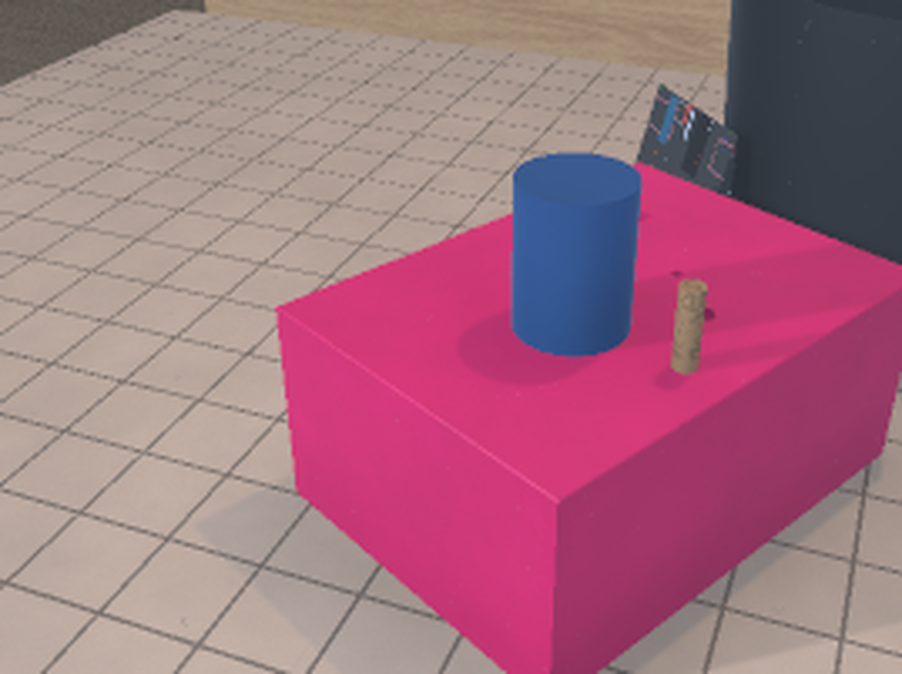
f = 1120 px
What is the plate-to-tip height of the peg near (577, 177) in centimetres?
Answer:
5.0
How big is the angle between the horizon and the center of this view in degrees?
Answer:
32
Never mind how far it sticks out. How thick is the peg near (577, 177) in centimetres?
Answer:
3.7
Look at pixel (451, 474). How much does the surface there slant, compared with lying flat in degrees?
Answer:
90
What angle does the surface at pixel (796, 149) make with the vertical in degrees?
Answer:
3
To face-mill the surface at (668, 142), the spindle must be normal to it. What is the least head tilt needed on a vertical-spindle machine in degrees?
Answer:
76
